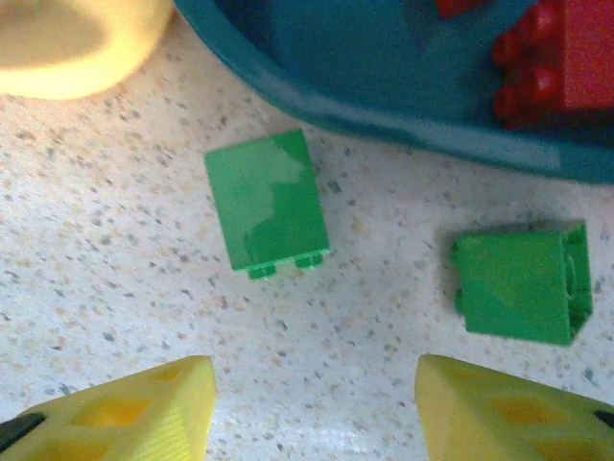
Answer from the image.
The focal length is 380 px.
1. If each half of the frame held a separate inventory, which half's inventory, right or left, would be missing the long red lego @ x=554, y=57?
left
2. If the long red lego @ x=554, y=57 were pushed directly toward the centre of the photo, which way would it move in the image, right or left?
left
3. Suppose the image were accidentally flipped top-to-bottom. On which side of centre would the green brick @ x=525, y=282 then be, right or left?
right
